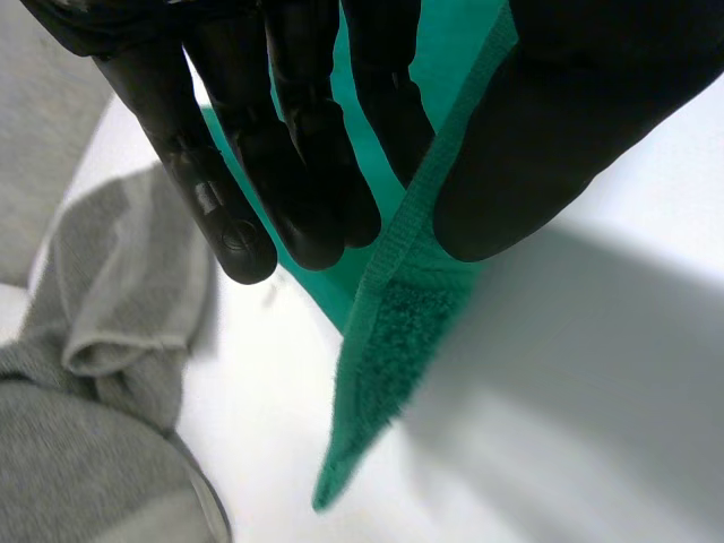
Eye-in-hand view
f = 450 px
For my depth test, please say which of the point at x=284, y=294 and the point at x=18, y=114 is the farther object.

the point at x=18, y=114

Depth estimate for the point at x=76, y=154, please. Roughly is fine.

around 680 millimetres

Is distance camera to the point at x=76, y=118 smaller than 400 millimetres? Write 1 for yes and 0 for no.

0

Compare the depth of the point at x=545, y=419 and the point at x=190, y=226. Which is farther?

the point at x=190, y=226

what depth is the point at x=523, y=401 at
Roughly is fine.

around 203 millimetres

